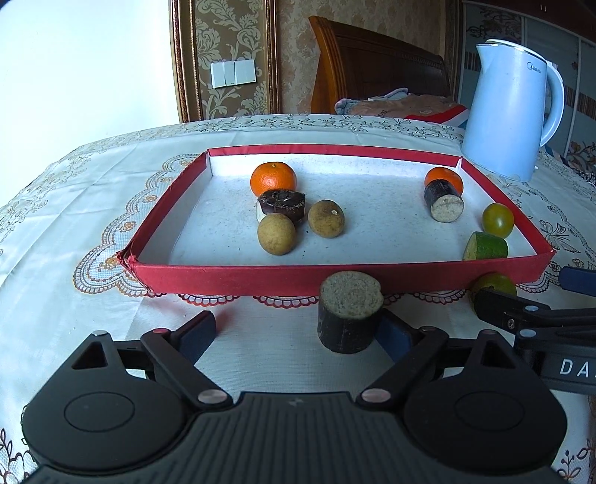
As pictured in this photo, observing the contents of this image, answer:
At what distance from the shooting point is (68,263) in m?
0.197

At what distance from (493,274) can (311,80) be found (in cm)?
123.3

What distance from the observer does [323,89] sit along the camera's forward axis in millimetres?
1079

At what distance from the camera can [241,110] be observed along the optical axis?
35.63 inches

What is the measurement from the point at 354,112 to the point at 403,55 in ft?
3.039

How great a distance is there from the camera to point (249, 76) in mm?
844

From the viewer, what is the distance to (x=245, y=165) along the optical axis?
11.98 inches

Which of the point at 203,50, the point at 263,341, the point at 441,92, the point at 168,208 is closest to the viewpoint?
the point at 263,341

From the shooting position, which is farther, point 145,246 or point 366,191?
point 366,191

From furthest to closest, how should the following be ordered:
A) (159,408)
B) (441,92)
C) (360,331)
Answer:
(441,92) > (360,331) > (159,408)

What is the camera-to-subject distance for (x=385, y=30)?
1.282 m

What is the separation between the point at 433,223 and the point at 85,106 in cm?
91.9

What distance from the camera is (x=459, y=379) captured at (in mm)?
59

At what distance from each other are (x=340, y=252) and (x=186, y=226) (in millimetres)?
133

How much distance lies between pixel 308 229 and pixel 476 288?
13.9cm

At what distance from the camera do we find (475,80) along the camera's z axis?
245.9cm

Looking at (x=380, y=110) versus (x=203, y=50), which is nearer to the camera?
(x=203, y=50)

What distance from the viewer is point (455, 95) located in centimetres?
252.3

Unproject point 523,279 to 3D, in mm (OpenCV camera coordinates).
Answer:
(184, 25, 168)

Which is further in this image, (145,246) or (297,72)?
(297,72)

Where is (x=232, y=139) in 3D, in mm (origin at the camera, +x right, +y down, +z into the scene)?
(-103, -178, 428)

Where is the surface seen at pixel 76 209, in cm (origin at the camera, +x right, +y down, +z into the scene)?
(-27.7, -4.8, 27.3)

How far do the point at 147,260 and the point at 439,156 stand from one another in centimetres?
32.9
